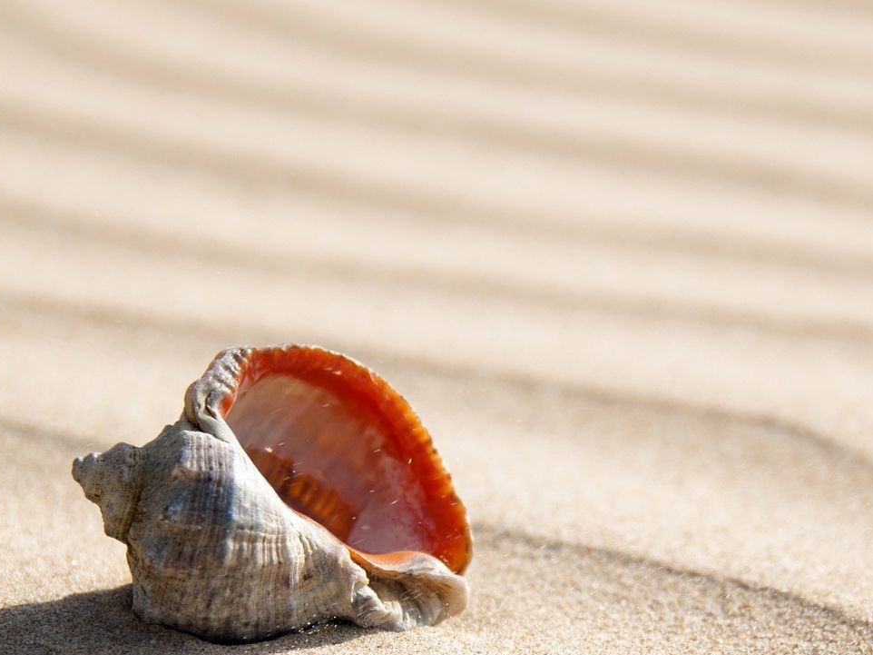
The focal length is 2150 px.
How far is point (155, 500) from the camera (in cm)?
42.2
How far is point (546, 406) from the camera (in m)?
0.56
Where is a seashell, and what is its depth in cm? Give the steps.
Pixel: (285, 503)
Edge pixels: (73, 475), (469, 524)
Apparent size = sqrt((469 - 73)^2 + (524 - 475)^2) = 399 px
True size ≈ 8.2 cm
Distance from the camera = focal length * true size / apparent size = 2150 * 8.2 / 399 = 44.2 cm
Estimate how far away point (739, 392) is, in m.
0.57
